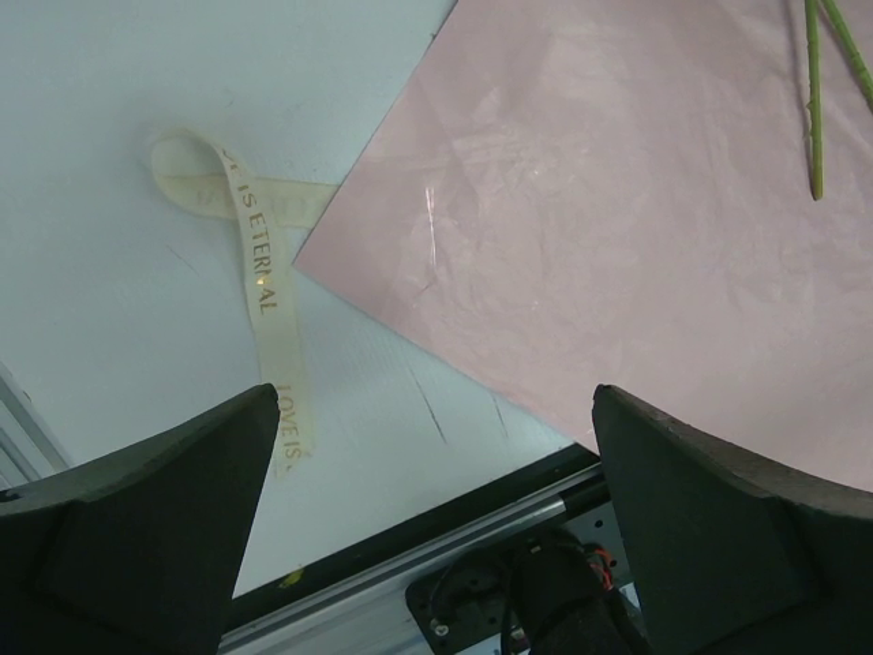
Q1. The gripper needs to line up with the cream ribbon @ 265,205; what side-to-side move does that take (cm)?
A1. Left: 9.4cm.

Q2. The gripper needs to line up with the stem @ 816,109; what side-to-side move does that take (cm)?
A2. Right: 23.3cm.

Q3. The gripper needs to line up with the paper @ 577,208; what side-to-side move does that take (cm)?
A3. Right: 8.4cm.

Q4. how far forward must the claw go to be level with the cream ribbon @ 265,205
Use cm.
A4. 15.7cm.

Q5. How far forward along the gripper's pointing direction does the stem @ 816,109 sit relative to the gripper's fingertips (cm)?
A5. 23.3cm.

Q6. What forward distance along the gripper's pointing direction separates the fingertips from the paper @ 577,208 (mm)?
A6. 183mm.

